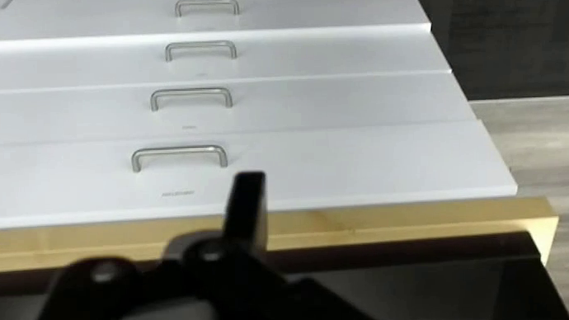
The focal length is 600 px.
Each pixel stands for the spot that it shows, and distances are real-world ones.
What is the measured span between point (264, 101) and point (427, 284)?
36.6 centimetres

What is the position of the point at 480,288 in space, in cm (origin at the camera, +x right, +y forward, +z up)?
(21.1, 64.6, -13.8)

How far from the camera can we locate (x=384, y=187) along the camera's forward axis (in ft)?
2.285

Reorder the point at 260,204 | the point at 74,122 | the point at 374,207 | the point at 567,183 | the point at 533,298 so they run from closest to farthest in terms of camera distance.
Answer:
the point at 260,204 < the point at 533,298 < the point at 374,207 < the point at 74,122 < the point at 567,183

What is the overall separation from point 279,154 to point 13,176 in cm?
32.0

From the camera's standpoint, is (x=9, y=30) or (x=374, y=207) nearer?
(x=374, y=207)

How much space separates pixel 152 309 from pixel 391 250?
548mm

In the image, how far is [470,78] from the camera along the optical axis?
5.242 feet

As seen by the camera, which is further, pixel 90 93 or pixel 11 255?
pixel 90 93

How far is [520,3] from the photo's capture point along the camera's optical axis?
58.17 inches

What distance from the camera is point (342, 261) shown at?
2.072 ft

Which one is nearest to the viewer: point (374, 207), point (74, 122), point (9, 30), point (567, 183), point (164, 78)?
point (374, 207)

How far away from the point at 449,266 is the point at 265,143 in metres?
0.284

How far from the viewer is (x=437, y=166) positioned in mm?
728

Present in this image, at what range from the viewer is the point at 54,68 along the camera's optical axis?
38.80 inches

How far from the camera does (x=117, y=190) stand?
714mm

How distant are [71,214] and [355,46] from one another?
0.547m

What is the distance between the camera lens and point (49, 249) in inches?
25.52

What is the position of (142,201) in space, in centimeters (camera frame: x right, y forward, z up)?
(-15.9, 69.5, -4.6)

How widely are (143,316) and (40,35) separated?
1.072 m

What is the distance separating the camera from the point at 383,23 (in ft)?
3.535

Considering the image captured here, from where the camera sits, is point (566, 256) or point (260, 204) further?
point (566, 256)

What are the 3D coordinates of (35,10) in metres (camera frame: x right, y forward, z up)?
(-0.474, 1.176, 0.288)
